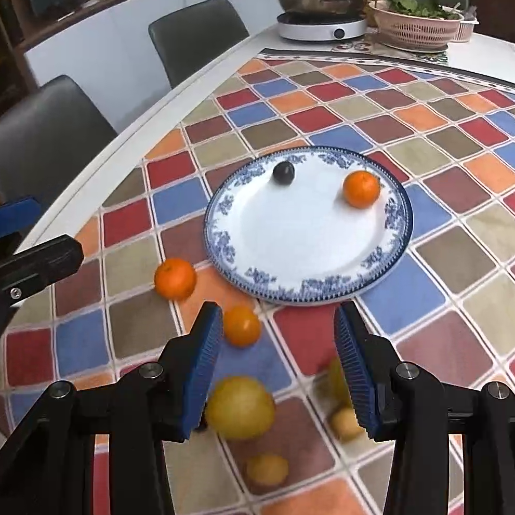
> If I tell someone to run a cable straight from the camera to one object, which needs more cable, the yellow-green pear or the dark plum?
the dark plum
> Suppose the wrist-camera picture is spun 180 degrees. Of the dark plum or the yellow-green pear, which ends up closer to the image's bottom?
the dark plum
